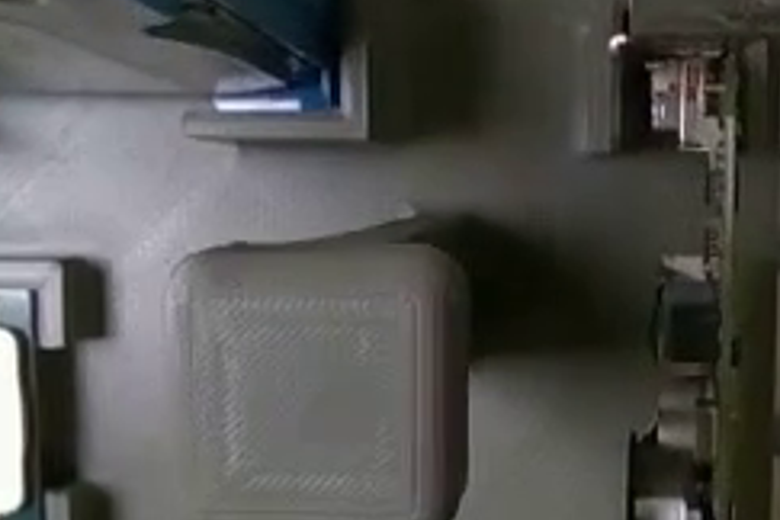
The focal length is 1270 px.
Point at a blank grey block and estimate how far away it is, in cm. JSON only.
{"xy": [322, 354], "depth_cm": 12.1}
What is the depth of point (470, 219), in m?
0.260
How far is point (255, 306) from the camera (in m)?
0.120
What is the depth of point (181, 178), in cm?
26.0
